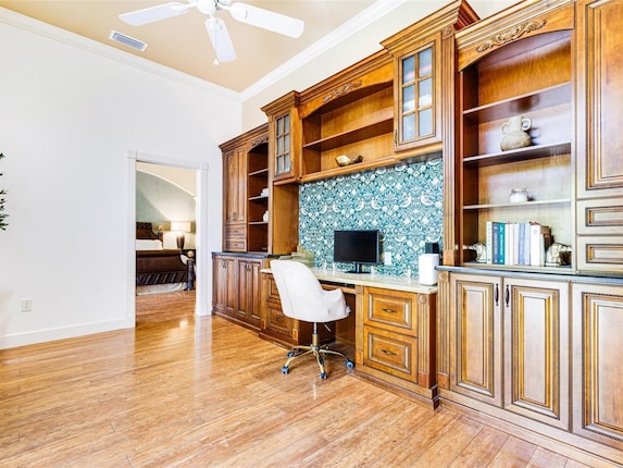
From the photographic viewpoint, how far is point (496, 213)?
8.02 ft

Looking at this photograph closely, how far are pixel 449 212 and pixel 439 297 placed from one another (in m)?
0.62

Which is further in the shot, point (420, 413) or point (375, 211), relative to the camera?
point (375, 211)

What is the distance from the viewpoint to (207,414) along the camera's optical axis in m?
2.16

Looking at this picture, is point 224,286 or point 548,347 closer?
point 548,347

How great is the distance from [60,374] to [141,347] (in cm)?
77

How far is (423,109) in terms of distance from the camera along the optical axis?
2.49 meters

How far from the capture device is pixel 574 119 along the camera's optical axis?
1.83 metres

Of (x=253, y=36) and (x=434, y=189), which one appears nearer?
(x=434, y=189)

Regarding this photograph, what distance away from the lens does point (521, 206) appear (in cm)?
228

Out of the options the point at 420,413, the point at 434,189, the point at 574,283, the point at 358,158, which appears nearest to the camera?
the point at 574,283

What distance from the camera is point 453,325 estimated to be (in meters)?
2.24

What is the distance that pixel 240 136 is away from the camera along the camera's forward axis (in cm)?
472

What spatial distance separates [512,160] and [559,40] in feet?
2.64

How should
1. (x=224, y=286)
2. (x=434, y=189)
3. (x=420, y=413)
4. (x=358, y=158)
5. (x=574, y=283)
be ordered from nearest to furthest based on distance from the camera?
(x=574, y=283) → (x=420, y=413) → (x=434, y=189) → (x=358, y=158) → (x=224, y=286)

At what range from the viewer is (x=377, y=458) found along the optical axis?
172 cm

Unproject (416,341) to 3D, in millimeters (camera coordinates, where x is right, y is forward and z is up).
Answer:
(776, 2355, -788)

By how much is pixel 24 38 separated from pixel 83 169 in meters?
1.48

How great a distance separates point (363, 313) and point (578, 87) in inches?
81.3

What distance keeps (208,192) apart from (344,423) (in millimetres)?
4030

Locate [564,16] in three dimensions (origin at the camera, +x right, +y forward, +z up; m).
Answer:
(1.49, 1.88, 1.28)

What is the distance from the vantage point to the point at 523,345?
195cm

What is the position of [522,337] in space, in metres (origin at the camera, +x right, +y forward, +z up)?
(1.29, 1.95, -0.63)
